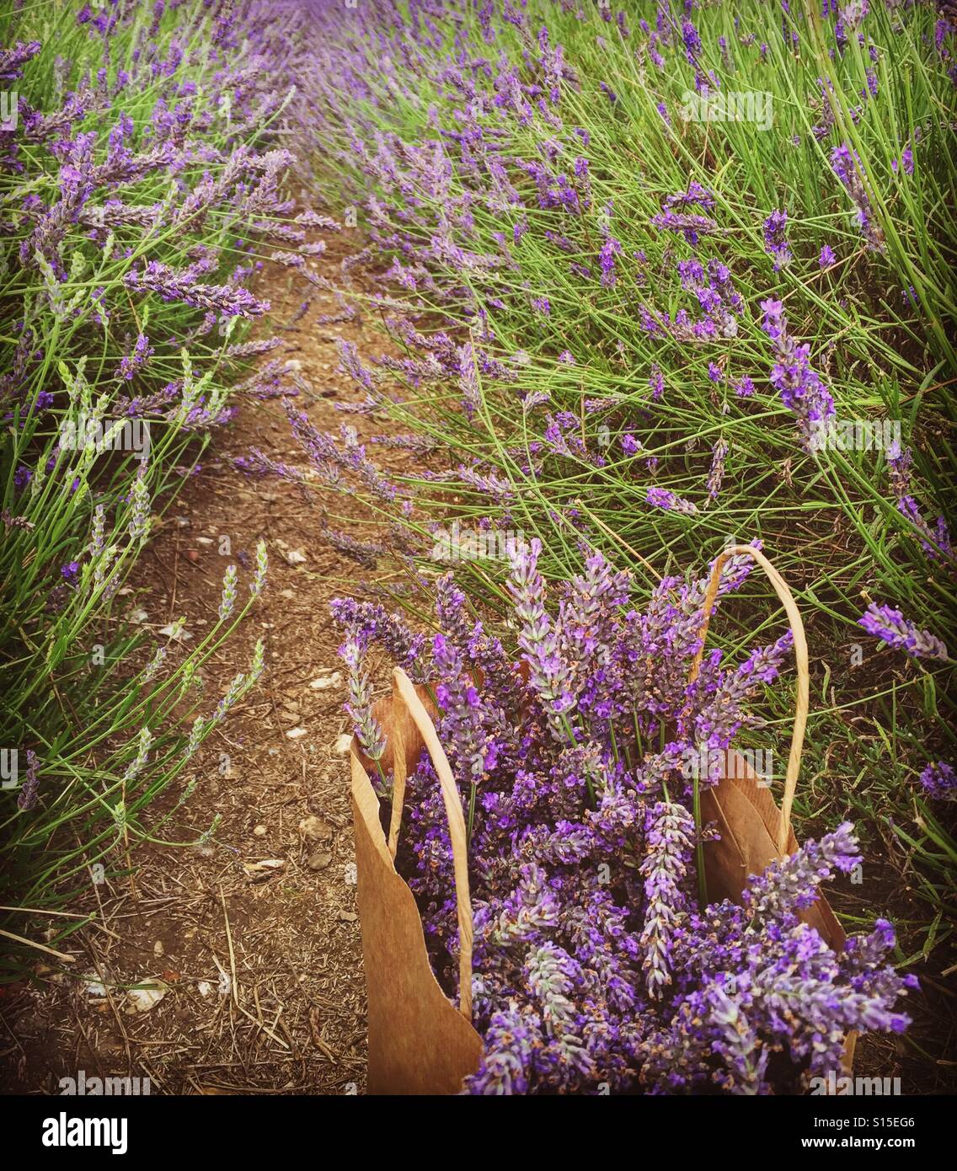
**Could you work out the distance between the purple flower spike at column 900, row 633 and the cut lavender bunch at column 617, row 854?**
about 18.1 centimeters

**Checking: how far is the lavender flower at column 797, row 377 from my camera right now?**
about 58.3 centimeters

**If I'm looking through this camera, how far away is the paper bag handle at column 452, row 815?**
about 49.0 centimeters

**What distance is there between point column 836, row 689 and the paper bag handle at column 452, row 815?**
about 39.6 centimeters

**What's the camera depth reading for the brown paper bag?**
about 55.0 centimeters

**How much distance separates the camera from the cut lavender bunch?**
about 59.7 centimeters

